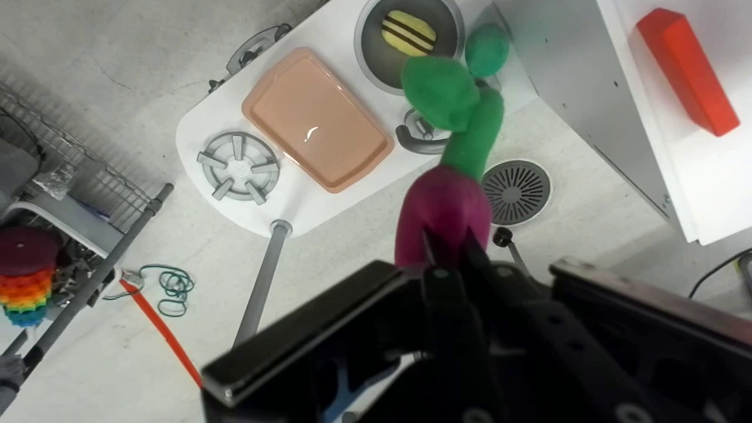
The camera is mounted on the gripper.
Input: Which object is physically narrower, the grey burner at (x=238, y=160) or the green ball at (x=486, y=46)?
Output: The green ball.
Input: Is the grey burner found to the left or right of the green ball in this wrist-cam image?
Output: Left.
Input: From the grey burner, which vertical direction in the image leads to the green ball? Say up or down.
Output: Up.
